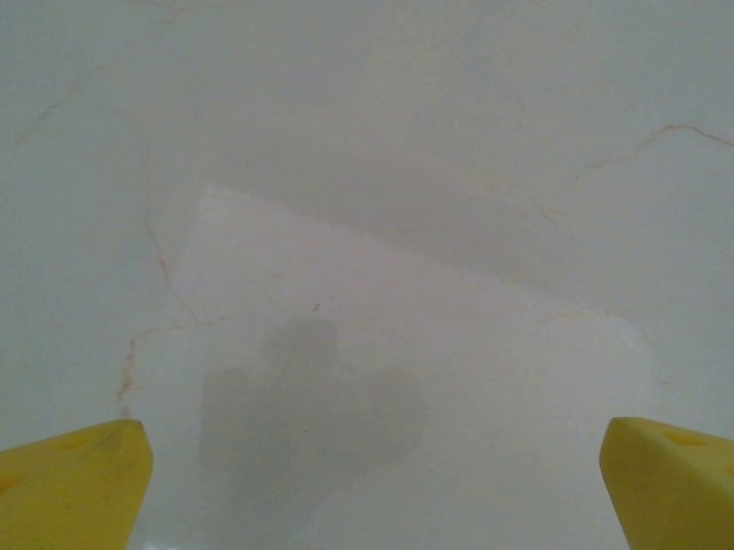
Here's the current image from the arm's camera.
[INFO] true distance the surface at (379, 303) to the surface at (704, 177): 7.1 in.
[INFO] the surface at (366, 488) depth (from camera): 7.1 in.
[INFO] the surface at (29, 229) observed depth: 7.0 in.
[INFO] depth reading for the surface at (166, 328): 7.0 in.
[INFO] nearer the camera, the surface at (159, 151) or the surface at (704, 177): The surface at (159, 151).
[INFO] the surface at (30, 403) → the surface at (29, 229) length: 2.7 in.
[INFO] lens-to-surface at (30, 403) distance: 6.6 in.
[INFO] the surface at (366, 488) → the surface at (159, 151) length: 6.4 in.
